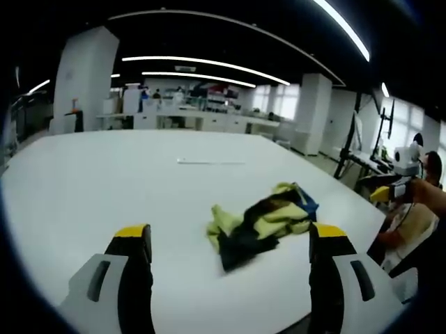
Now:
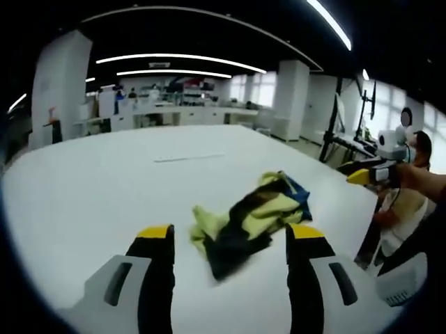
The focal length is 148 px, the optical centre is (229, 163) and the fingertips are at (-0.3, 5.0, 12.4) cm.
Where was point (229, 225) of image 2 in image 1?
[242, 225]
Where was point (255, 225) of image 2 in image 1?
[265, 227]
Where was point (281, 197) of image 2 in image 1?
[292, 206]
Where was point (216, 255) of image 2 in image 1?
[228, 250]
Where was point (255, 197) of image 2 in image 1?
[268, 203]
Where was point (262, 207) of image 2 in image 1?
[273, 213]
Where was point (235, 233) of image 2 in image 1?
[247, 232]
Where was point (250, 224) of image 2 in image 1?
[261, 226]
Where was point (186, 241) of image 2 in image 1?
[202, 236]
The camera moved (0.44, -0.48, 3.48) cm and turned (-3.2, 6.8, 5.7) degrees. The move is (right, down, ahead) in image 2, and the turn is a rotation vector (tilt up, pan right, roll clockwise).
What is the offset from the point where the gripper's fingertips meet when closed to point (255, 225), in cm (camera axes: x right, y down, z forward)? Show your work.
Match in image 1: (265, 227)
Lens distortion: too large to triangulate
Estimated depth: about 24.0 cm
Right of the camera: about 4.5 cm
Down from the camera: about 10.7 cm
Offset = (right, down, depth) - fingertips = (4.5, 10.7, 24.0) - (-0.3, 5.0, 12.4) = (4.8, 5.7, 11.6) cm
Between the fingers? no
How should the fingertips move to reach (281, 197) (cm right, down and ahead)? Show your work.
Match in image 1: (292, 206)
Lens distortion: small
With the camera's turn undone = (292, 206) rotated by (3.2, -6.8, -5.7) degrees = (275, 190)
Parallax in y = 190 - 197 = -7 px, too small to triangulate
Estimated depth: about 31.1 cm
Right of the camera: about 11.7 cm
Down from the camera: about 7.5 cm
Offset = (right, down, depth) - fingertips = (11.7, 7.5, 31.1) - (-0.3, 5.0, 12.4) = (12.0, 2.5, 18.7) cm
Between the fingers? no
